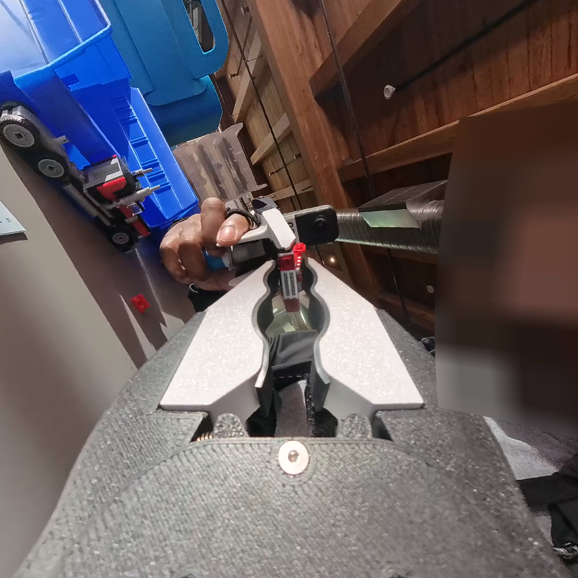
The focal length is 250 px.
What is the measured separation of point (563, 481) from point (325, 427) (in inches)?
6.88

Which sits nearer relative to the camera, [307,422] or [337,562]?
[337,562]

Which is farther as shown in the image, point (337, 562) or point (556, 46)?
point (556, 46)

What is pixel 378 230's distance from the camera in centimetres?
267.5

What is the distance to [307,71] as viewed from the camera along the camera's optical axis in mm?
3525

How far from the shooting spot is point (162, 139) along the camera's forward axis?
40.9 centimetres

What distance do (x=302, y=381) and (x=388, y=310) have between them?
15.612 feet

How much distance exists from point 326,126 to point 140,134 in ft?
13.531

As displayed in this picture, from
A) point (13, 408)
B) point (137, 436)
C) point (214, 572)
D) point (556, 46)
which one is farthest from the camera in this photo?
point (556, 46)

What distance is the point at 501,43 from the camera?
1.818m

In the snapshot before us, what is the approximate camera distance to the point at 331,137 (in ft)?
12.630

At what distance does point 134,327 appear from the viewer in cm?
21.9

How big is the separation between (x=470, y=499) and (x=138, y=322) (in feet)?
0.832

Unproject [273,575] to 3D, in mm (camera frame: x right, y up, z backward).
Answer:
(-2, -43, -37)

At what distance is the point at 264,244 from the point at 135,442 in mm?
221

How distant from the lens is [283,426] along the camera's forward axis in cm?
26.6

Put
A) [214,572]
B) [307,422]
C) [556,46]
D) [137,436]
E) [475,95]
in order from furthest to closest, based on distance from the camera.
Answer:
[475,95], [556,46], [307,422], [137,436], [214,572]

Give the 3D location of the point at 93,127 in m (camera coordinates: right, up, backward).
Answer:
(-0.171, 0.141, -0.222)

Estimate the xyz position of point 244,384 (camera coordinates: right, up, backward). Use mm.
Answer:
(-12, -26, -69)

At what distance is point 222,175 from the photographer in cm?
175.7

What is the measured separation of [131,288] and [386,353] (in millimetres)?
261

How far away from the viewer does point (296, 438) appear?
0.054 m

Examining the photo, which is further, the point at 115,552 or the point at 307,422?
the point at 307,422
